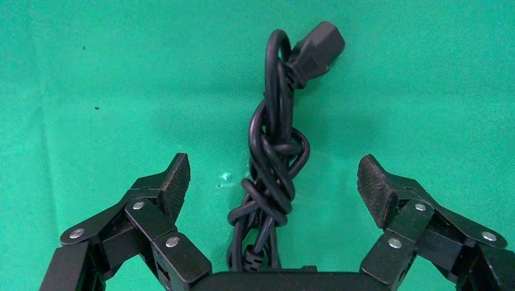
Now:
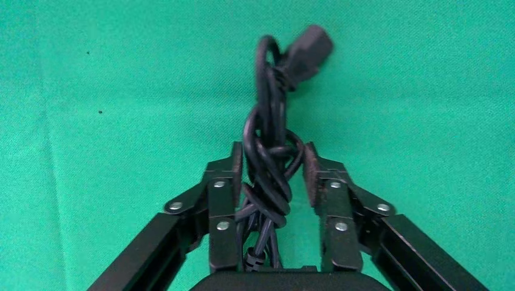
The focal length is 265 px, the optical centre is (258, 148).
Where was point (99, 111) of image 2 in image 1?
[96, 107]
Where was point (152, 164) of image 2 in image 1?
[149, 160]
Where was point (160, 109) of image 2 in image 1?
[157, 106]
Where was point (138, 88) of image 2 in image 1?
[136, 85]
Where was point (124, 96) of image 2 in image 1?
[121, 92]
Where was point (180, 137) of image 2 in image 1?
[177, 134]
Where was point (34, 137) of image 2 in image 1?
[30, 133]
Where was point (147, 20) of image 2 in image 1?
[145, 16]
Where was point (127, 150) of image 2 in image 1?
[124, 146]
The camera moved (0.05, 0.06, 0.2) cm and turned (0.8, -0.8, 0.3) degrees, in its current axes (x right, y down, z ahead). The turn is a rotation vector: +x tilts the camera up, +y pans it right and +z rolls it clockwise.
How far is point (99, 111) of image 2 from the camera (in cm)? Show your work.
In image 1: (96, 107)
Lens distortion: small
Corrected for the turn = (96, 107) rotated by (-0.8, 0.8, -0.3) degrees = (101, 112)
Disparity in x = 101 - 99 = 2 px, too small to triangulate
Depth by eye ≈ 20.1 cm
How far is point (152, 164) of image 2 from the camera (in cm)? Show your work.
In image 1: (149, 160)
Lens distortion: small
Corrected for the turn = (149, 160) rotated by (-0.8, 0.8, -0.3) degrees = (153, 164)
Disparity in x = 153 - 152 = 1 px, too small to triangulate
Depth by eye ≈ 20.5 cm
